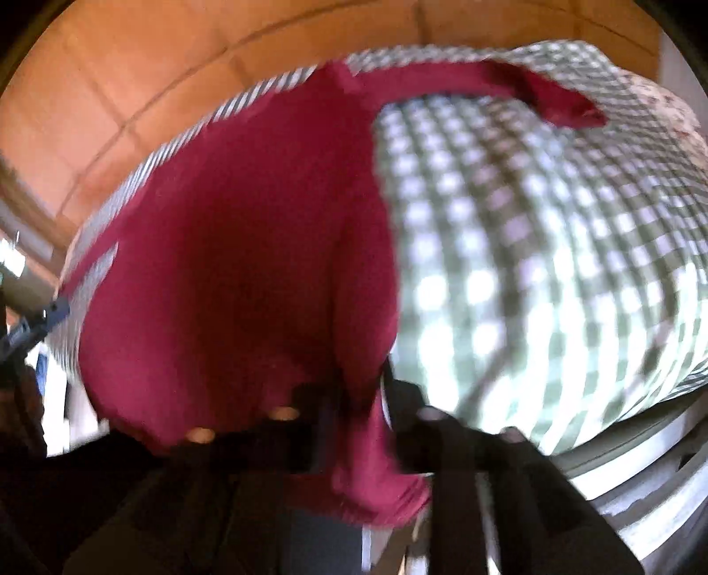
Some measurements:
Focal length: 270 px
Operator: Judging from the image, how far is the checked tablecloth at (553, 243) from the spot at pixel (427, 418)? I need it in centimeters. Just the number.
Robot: 13.5
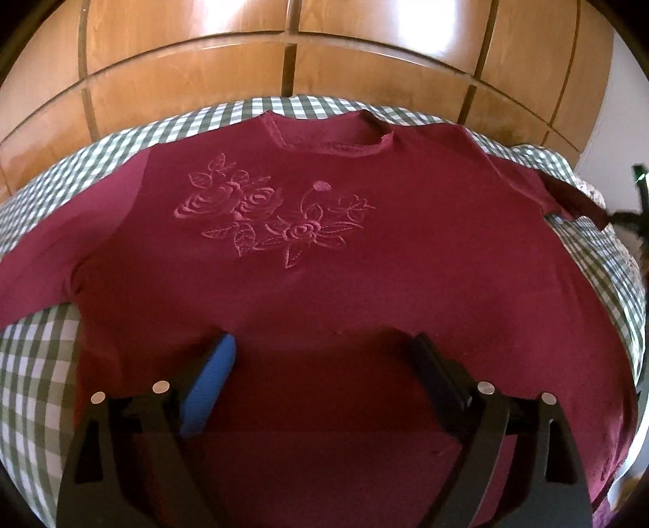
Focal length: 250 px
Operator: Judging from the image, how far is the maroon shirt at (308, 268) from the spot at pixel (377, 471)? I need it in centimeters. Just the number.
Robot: 9.7
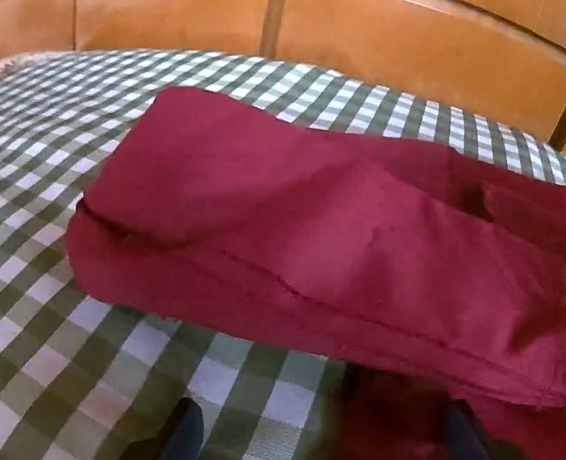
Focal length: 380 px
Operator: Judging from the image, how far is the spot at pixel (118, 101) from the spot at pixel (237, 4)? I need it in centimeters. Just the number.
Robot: 25.2
